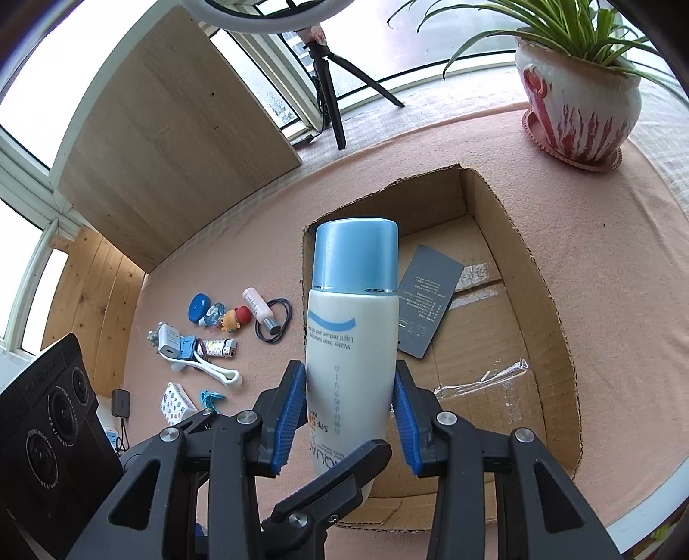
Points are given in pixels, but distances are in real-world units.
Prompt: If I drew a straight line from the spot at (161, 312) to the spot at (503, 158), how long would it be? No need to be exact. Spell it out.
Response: six hundred fifty-five millimetres

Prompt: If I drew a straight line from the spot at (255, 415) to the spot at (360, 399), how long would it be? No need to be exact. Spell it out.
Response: thirty-nine millimetres

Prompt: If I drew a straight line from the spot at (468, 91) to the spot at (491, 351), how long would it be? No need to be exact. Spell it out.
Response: four hundred thirty-nine millimetres

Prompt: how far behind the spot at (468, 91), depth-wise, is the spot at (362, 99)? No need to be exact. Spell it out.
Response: ninety-six millimetres

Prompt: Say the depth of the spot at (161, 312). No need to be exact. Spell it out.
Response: four hundred sixty-nine millimetres

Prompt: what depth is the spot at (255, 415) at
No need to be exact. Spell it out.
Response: seventy-six millimetres

